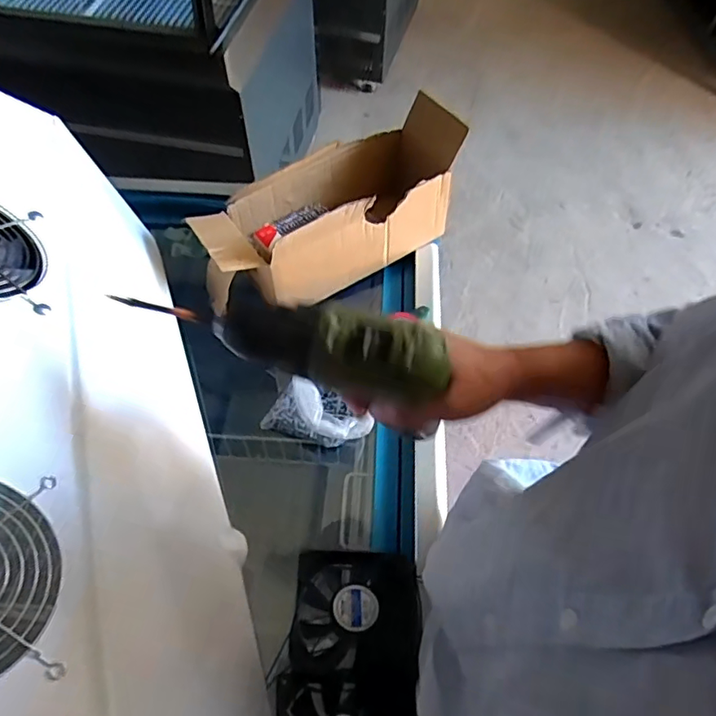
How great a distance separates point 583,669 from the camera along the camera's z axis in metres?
0.235

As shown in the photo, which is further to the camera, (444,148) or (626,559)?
(444,148)

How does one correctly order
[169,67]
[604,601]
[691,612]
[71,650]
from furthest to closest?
1. [169,67]
2. [71,650]
3. [604,601]
4. [691,612]

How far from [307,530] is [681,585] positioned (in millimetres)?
746

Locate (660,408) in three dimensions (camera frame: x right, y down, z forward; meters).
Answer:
(0.159, 0.026, 0.285)

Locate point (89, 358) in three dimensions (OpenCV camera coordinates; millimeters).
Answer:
(-291, 0, 588)

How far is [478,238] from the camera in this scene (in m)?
1.936

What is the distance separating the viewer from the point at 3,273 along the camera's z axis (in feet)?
1.348

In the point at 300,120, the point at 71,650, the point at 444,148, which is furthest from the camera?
the point at 300,120

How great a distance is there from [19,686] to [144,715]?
0.483 ft

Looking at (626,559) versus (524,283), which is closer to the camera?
(626,559)

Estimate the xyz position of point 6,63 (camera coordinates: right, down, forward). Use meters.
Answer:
(-0.942, -0.791, 1.459)

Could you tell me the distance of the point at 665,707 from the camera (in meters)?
0.197

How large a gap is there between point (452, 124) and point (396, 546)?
1.797ft

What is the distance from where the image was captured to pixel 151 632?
0.414 metres

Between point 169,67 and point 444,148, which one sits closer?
point 444,148

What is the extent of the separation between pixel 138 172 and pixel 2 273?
1.432 metres

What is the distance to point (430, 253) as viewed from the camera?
32.94 inches

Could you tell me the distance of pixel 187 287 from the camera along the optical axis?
1017 millimetres

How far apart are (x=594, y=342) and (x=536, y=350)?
1.66 inches

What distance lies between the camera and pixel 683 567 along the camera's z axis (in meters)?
0.218

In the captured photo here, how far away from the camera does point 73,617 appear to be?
300 millimetres
